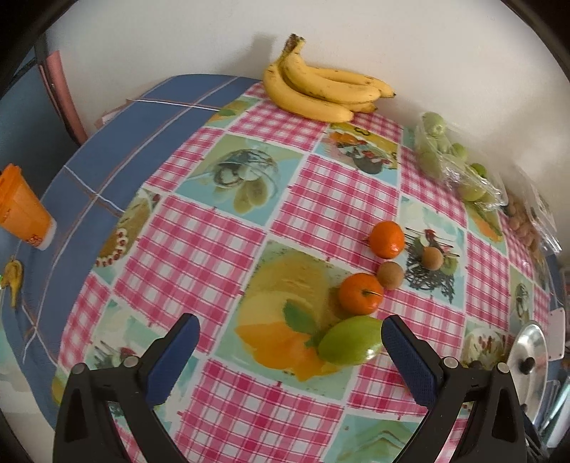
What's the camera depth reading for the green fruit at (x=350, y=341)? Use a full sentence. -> The scene depth at the green fruit at (x=350, y=341) is 14 cm.
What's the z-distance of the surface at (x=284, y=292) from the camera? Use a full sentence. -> The picture puts the surface at (x=284, y=292) at a depth of 19 cm.
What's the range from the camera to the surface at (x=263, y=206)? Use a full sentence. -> The z-distance from the camera to the surface at (x=263, y=206) is 22 cm.
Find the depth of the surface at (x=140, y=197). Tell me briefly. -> The depth of the surface at (x=140, y=197) is 21 cm.
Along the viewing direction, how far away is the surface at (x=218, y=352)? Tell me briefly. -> The surface at (x=218, y=352) is at a depth of 16 cm.
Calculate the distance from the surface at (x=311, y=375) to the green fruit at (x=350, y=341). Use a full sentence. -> The distance from the surface at (x=311, y=375) to the green fruit at (x=350, y=341) is 5 cm.
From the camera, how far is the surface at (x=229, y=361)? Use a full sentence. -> Along the camera's viewing axis, the surface at (x=229, y=361) is 16 cm out.
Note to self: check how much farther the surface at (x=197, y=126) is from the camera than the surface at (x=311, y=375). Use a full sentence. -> The difference in camera distance, the surface at (x=197, y=126) minus the surface at (x=311, y=375), is 11 cm.
